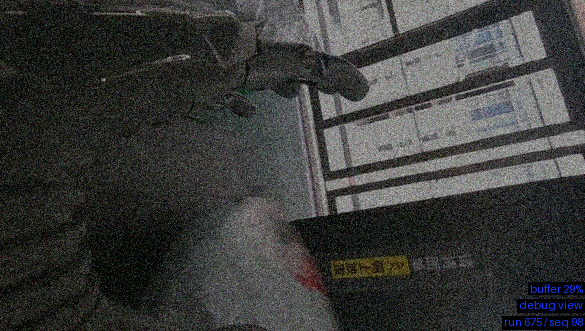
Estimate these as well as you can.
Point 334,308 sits 0.35 m from the camera.
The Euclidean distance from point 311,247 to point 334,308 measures 0.07 m.
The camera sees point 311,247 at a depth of 0.37 m.
